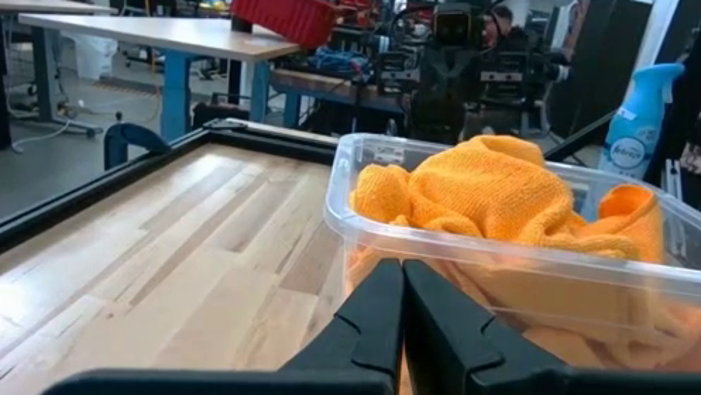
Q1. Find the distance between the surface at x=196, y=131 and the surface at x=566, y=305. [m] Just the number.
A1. 0.684

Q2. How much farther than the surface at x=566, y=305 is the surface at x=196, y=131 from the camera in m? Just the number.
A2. 0.556

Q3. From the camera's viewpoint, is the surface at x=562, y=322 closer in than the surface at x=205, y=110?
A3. yes

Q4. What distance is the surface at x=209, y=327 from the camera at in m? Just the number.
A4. 0.353

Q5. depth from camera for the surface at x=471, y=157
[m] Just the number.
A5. 0.268

